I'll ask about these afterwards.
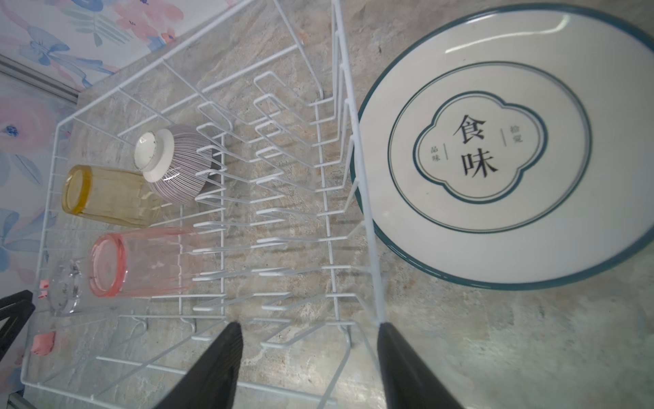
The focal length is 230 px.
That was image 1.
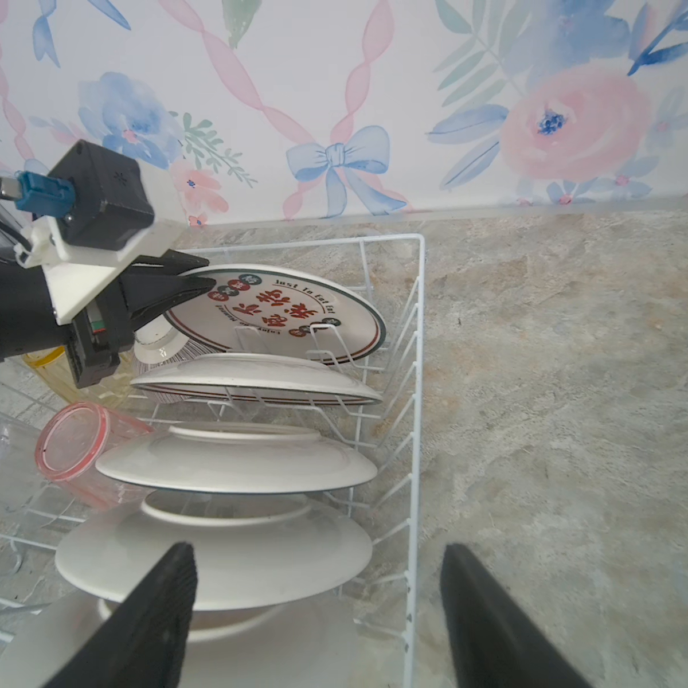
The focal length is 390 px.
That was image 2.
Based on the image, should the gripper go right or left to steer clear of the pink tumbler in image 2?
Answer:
Right.
